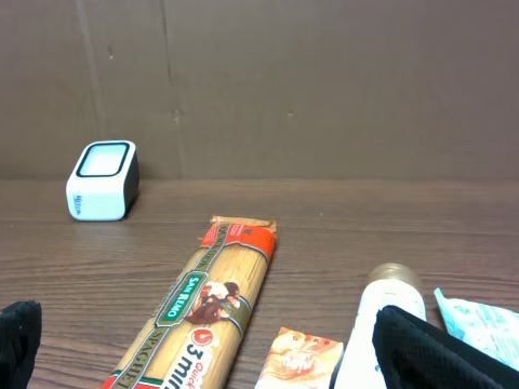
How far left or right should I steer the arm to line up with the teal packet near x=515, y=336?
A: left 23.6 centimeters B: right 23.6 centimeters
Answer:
B
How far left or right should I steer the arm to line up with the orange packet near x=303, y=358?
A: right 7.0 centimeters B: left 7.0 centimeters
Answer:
A
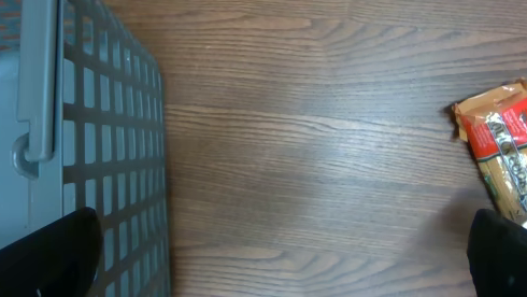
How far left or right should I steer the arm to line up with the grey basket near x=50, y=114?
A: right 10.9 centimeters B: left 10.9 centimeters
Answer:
B
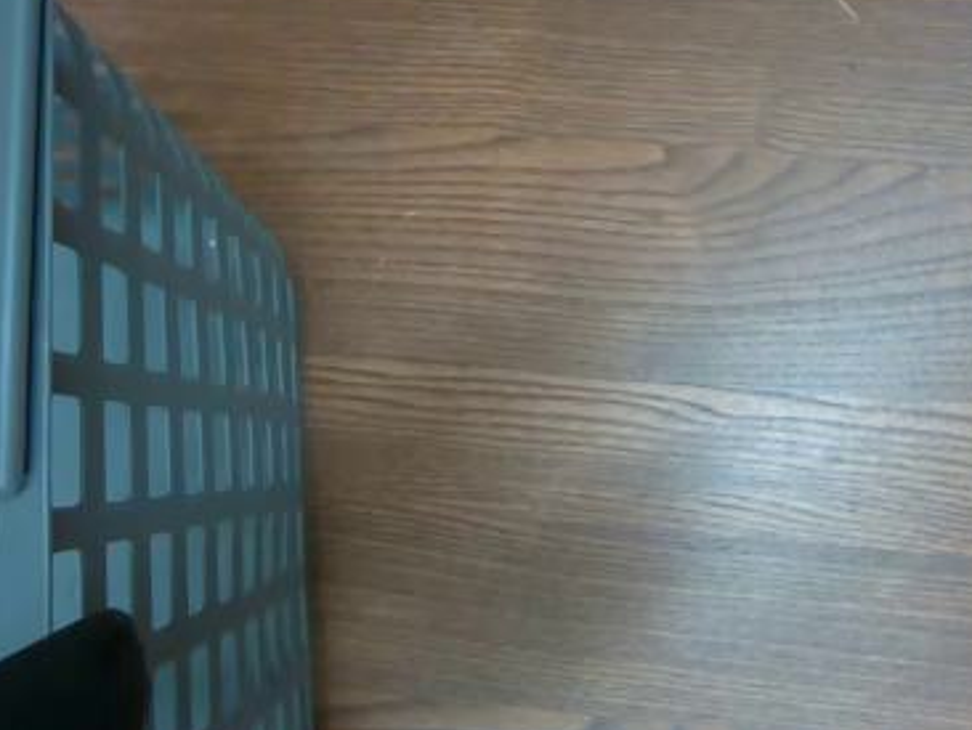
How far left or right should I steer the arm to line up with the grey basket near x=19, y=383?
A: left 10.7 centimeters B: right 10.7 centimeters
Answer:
A
